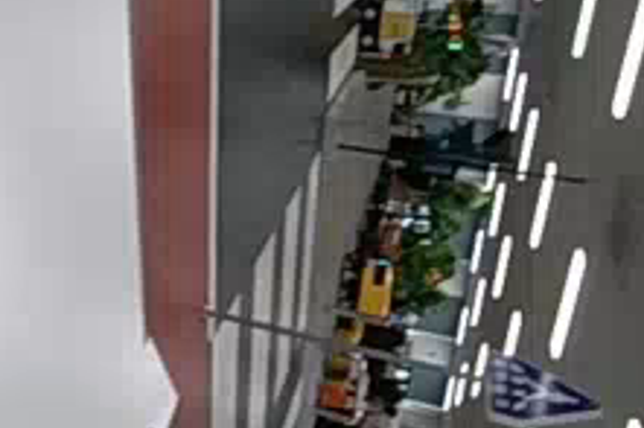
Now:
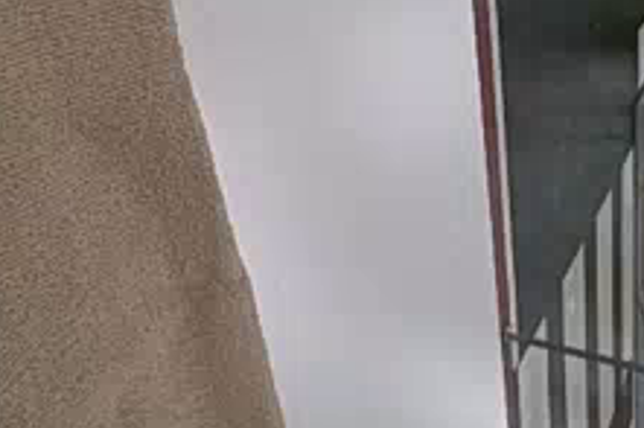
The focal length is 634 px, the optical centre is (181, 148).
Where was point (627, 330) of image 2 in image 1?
[303, 305]
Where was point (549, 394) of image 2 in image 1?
[237, 361]
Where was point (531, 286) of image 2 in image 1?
[229, 268]
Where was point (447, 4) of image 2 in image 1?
[102, 45]
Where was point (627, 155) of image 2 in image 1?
[314, 158]
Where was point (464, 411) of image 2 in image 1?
[103, 386]
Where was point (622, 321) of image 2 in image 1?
[300, 297]
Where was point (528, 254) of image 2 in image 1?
[229, 240]
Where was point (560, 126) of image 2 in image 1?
[264, 130]
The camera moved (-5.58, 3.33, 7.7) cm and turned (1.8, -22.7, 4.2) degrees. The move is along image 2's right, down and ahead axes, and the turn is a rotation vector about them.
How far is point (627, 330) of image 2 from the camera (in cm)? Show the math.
Same point in image 1: (303, 305)
Lens distortion: too large to triangulate
Depth by eye ~ 585.4 cm
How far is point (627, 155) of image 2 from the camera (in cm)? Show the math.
Same point in image 1: (314, 158)
Lens distortion: too large to triangulate
Depth by eye ~ 554.4 cm
